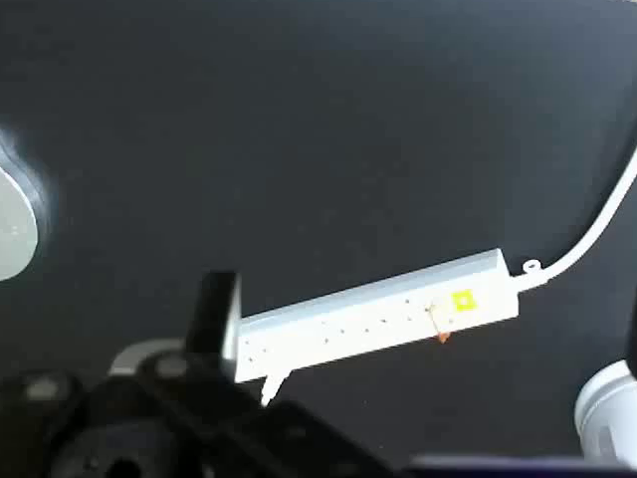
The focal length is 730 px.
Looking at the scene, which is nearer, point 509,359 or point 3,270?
point 509,359

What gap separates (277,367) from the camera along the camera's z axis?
2.335 feet

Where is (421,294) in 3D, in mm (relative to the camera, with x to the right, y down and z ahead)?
(89, 48, 639)

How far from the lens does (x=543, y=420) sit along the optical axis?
0.717 meters

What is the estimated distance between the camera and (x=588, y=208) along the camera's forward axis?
61.2cm

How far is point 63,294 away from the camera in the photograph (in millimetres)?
779

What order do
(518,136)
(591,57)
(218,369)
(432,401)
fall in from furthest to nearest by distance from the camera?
(432,401) > (518,136) > (591,57) > (218,369)

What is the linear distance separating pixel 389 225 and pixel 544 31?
0.208m

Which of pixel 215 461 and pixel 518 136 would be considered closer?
pixel 215 461

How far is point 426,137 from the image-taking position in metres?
0.614

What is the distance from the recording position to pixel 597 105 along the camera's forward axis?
574 mm

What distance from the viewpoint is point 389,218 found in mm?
654

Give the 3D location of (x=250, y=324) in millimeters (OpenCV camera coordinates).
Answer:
(-68, 84, 723)

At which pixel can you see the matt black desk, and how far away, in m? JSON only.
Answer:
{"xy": [259, 109], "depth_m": 0.634}

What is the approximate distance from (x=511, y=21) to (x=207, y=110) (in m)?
0.266

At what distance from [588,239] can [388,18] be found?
0.249 metres

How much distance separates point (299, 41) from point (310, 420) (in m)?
0.539

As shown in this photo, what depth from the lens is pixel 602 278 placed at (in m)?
0.638
